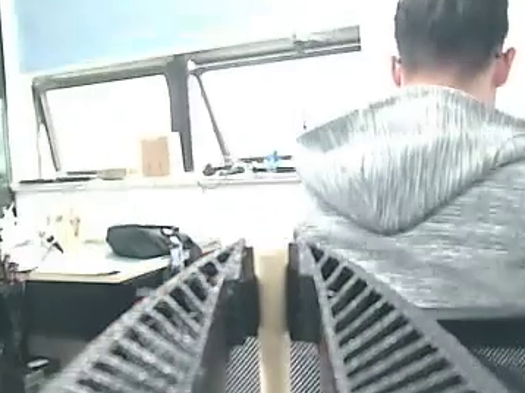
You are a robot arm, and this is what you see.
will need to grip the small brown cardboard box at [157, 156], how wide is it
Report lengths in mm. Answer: 167 mm wide.
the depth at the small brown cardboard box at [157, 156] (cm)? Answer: Approximately 259.2 cm.
